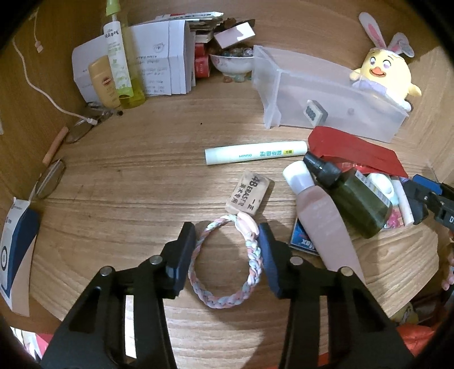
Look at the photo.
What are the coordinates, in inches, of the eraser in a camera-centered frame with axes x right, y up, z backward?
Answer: (0.7, -0.3, -5.3)
